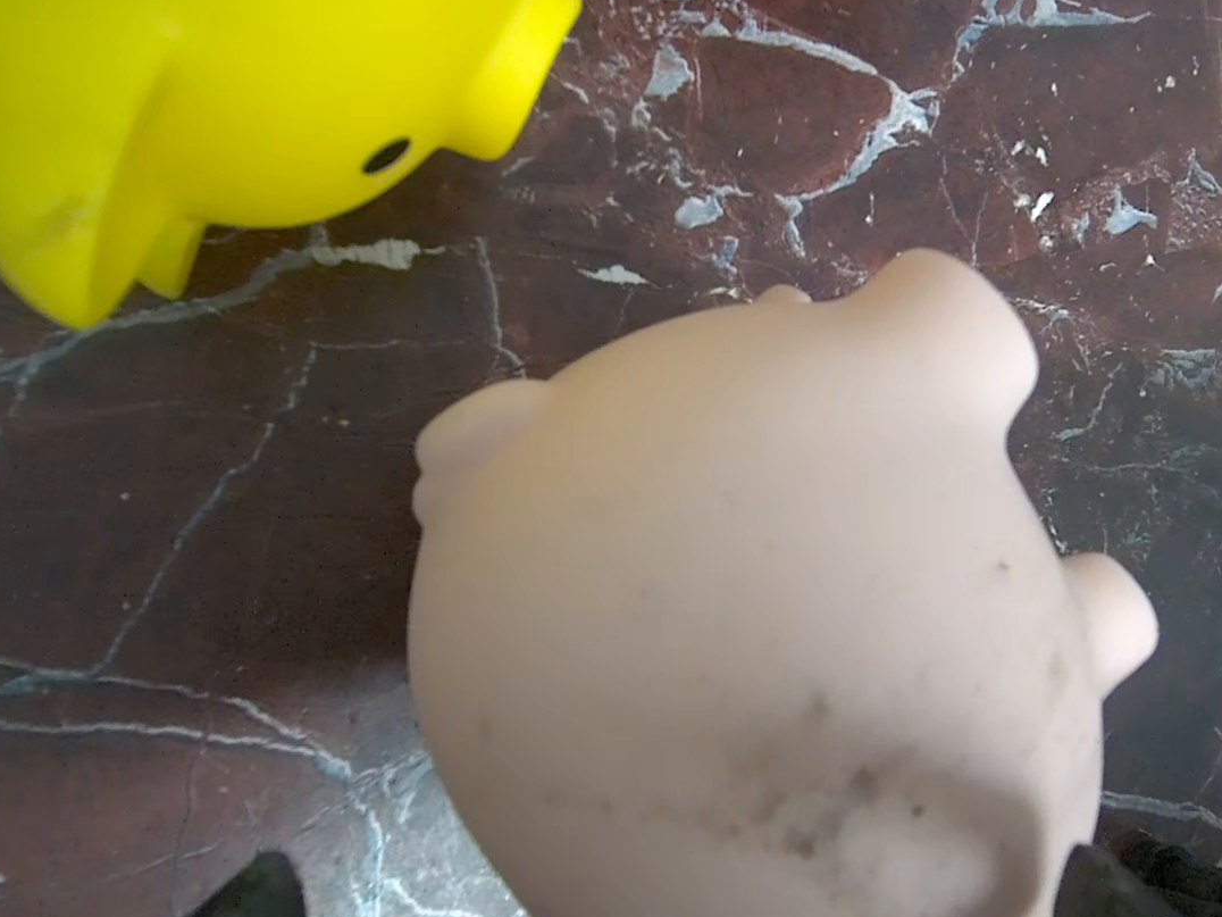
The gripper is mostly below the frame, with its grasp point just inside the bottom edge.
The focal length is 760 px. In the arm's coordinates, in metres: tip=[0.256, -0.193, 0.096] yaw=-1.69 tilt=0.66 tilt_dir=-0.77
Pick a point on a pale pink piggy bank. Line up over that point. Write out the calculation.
Pale pink piggy bank: at (772, 657)
Going straight down, the gripper lands at: (675, 880)
Offset right in the image ≈ 0.006 m
Offset up in the image ≈ 0.028 m
Image right, in the arm's axes = (cos(yaw), sin(yaw)) = (cos(-1.69), sin(-1.69)) = (-0.119, -0.993)
Image up, in the arm's axes = (-sin(yaw), cos(yaw)) = (0.993, -0.119)
Move = offset right × image right + offset up × image up = 0.006 × (-0.119, -0.993) + 0.028 × (0.993, -0.119) = (0.027, -0.009) m
Goal = tip + move = (0.256, -0.193) + (0.027, -0.009) = (0.283, -0.202) m
Length of the move = √(0.027² + (-0.009)²) = 0.028 m
Lined up already (within 0.02 m)? 0.028 ≥ 0.02, so no
